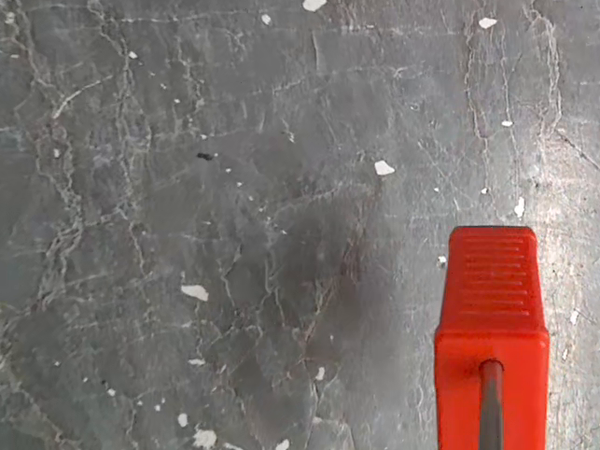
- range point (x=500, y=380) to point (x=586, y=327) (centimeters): 11.6
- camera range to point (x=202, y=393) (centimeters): 18.7
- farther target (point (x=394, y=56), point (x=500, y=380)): point (x=394, y=56)
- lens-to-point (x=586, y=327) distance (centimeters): 19.8
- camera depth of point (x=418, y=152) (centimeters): 19.5
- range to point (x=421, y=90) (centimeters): 19.6
